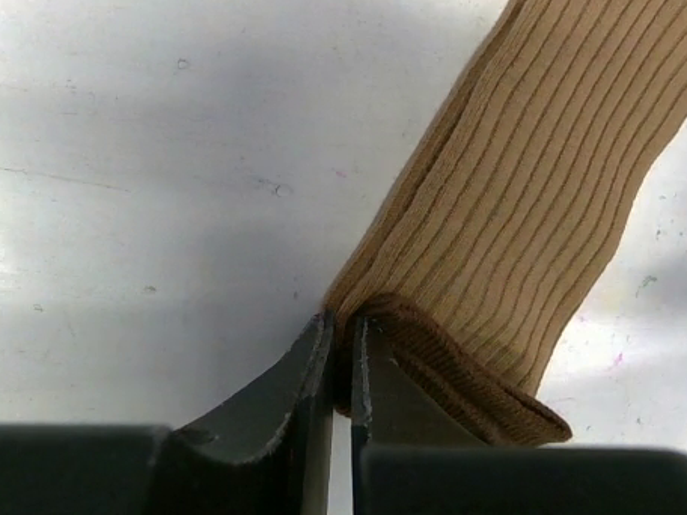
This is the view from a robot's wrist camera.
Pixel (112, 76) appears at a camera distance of 4.6 inches.
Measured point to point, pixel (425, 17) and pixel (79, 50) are 3.0 inches apart.
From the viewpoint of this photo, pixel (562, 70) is 6.2 inches away.
